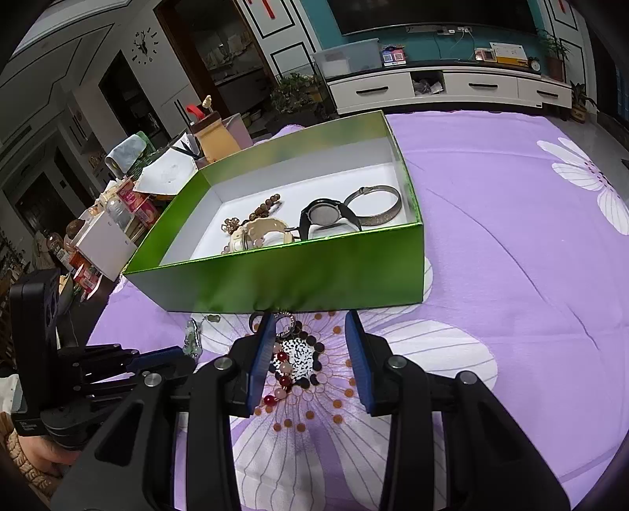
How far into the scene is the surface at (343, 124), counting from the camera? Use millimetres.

252 mm

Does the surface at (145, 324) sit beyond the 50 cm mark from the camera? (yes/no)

no

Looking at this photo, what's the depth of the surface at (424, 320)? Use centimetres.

14.4 cm

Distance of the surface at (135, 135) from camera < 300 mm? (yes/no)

no

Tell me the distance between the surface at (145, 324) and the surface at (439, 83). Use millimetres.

1971 mm

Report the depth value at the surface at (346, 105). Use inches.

59.7 in

